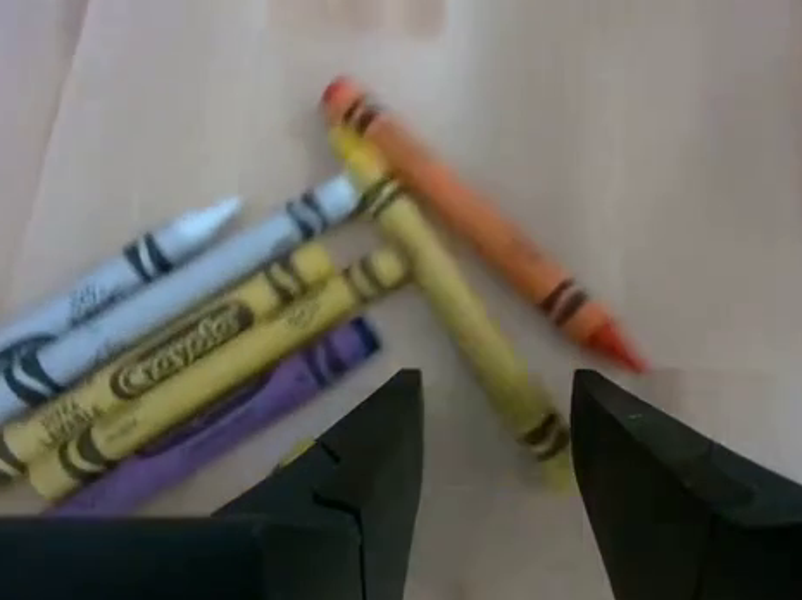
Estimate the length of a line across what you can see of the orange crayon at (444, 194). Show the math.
True size ≈ 9.3 cm
Opposite edges: (327, 89), (641, 371)
Size in pixels = √((641 - 327)² + (371 - 89)²) = 422 px
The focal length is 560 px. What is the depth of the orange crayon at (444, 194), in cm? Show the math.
Distance = focal length × true size / size in pixels = 560 × 9.3 / 422 = 12.3 cm
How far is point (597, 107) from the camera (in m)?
0.136
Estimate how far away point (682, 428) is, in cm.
8.1
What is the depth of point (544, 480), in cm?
11.1
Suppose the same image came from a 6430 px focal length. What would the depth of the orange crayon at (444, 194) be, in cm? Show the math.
Distance = focal length × true size / size in pixels = 6430 × 9.3 / 422 = 141.7 cm
